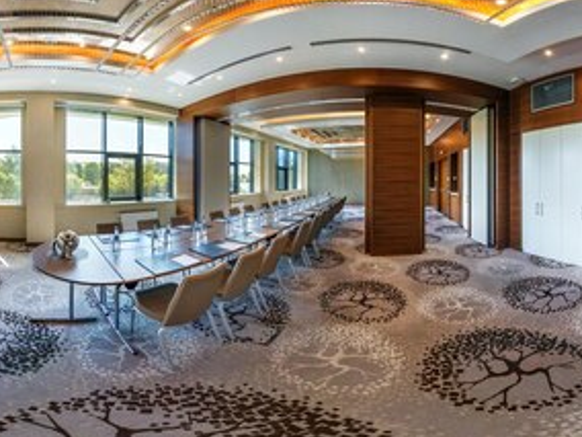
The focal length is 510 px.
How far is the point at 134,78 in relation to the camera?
314 inches

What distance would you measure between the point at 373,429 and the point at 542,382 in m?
1.32

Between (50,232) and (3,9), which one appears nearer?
(3,9)

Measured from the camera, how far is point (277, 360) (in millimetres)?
3633

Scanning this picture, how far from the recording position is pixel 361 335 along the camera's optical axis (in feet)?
13.7

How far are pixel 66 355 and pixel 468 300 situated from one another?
12.3 feet

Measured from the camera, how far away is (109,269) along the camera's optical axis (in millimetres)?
3959

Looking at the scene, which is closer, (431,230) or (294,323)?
(294,323)

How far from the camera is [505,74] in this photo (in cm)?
744

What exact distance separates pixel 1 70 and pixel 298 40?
454 cm

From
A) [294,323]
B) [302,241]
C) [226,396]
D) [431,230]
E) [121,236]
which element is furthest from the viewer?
[431,230]

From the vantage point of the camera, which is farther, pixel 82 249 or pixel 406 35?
pixel 406 35

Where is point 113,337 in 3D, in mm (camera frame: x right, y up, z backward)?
(-1383, -912, -3955)

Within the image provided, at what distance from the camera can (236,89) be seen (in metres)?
8.70

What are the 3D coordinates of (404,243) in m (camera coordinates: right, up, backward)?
(1.67, -0.35, -7.78)

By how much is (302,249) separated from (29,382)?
4256 mm

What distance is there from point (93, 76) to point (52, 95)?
1513 mm

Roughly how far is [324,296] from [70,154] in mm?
6325

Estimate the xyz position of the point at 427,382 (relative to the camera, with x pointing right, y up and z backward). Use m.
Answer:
(0.84, -1.01, -3.32)

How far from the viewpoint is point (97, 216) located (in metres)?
9.58

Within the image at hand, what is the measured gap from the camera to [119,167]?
10030 millimetres

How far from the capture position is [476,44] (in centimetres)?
600

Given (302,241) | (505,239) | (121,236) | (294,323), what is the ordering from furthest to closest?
(505,239) → (302,241) → (121,236) → (294,323)
